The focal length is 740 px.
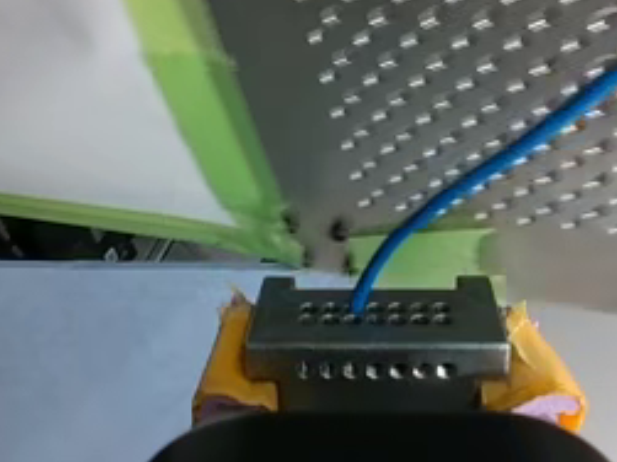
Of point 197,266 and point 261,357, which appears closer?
point 261,357

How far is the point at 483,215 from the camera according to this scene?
353 mm

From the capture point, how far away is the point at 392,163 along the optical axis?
0.346 metres

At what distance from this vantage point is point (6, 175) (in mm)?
491

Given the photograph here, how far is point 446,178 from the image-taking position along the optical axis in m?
0.342

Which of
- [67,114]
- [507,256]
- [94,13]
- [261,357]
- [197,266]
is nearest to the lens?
[261,357]

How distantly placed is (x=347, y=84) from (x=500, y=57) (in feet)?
0.221

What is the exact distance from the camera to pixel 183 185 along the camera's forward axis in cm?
42.4

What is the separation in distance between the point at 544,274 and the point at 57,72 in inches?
10.48

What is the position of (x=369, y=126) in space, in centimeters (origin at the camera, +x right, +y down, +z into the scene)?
(2.8, -4.8, 33.8)

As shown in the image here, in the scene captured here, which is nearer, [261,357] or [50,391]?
[261,357]

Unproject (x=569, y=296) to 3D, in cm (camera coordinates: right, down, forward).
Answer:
(13.6, 3.4, 37.8)

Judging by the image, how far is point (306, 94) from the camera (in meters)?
0.331

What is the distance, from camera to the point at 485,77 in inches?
11.35

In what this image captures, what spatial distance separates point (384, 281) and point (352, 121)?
0.113m

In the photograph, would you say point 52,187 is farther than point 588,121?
Yes

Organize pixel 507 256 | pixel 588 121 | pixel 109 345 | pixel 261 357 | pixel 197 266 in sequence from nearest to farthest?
pixel 261 357, pixel 588 121, pixel 507 256, pixel 197 266, pixel 109 345

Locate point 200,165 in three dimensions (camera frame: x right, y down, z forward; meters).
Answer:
(-0.058, -0.035, 0.401)

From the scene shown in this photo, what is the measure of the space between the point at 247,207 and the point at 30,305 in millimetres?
189

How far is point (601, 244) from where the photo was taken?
33.9cm

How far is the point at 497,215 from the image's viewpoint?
0.349 metres

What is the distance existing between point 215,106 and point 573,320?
0.892 feet

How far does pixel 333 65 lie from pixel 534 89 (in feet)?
0.276
